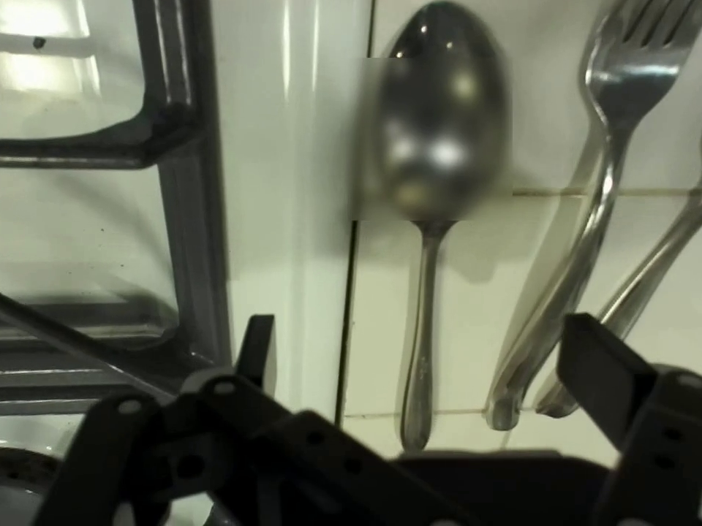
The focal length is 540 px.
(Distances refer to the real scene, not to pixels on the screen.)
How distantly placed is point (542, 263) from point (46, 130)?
187 millimetres

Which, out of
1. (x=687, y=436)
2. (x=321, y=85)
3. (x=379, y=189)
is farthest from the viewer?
(x=379, y=189)

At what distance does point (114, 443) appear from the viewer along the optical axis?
0.307 feet

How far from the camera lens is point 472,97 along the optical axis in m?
0.154

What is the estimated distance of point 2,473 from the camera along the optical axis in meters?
0.268

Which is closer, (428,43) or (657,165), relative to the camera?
(428,43)

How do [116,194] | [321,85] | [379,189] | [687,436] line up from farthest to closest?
[116,194] > [379,189] > [321,85] > [687,436]

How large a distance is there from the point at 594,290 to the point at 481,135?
0.316 feet

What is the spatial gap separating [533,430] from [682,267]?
0.340 feet

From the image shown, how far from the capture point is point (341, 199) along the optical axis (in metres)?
0.183

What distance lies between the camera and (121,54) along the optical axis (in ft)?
0.565

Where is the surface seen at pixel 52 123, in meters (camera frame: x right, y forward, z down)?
(-0.105, 0.184, -0.049)

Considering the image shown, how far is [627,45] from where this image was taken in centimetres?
15.7

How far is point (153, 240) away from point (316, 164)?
0.282 ft

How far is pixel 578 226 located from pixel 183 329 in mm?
154

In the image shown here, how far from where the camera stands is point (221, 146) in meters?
0.170

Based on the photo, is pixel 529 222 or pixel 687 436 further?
pixel 529 222

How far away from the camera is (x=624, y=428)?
0.433 feet

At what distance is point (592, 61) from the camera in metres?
0.160

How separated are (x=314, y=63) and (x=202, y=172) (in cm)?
4.8

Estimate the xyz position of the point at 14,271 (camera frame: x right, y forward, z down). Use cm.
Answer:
(-14.3, 22.1, 0.4)

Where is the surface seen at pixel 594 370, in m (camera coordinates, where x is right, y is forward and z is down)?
(0.064, 0.144, 0.028)

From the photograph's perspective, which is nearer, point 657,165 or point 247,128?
point 247,128
